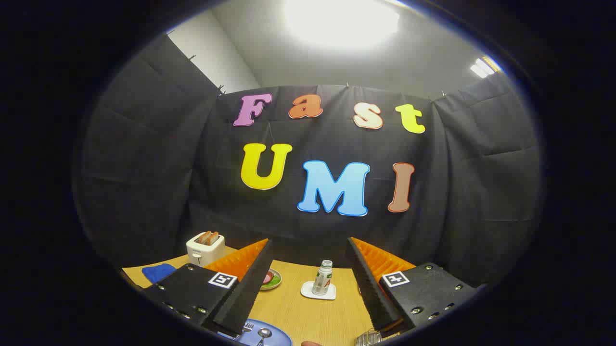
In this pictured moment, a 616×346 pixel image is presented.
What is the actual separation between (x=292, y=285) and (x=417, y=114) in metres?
1.19

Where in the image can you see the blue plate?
[269,336]

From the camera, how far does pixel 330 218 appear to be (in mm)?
711

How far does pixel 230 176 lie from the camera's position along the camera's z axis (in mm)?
818

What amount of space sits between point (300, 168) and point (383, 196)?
43.2 cm

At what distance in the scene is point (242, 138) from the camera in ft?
2.75

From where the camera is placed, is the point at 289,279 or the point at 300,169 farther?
the point at 300,169

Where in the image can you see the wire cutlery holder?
(370, 338)

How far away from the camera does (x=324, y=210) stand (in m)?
0.72

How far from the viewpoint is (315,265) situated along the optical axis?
69.1cm

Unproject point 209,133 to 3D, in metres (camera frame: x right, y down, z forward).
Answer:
(-0.714, -0.368, 0.889)

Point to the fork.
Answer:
(247, 327)

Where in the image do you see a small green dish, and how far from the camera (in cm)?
[270, 280], 49.3 cm

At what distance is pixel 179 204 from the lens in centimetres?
75.6

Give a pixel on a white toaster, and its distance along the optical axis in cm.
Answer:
[205, 247], 43.7 cm

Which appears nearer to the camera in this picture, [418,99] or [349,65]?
[418,99]

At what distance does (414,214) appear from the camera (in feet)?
2.15

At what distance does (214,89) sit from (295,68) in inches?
34.82

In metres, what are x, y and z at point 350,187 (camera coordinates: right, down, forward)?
(0.175, 0.042, 0.714)

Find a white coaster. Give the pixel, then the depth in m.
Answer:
(309,291), 0.459 m

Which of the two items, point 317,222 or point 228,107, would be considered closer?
point 317,222

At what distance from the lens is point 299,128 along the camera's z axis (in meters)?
0.79

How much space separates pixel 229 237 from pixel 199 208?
1.030 feet
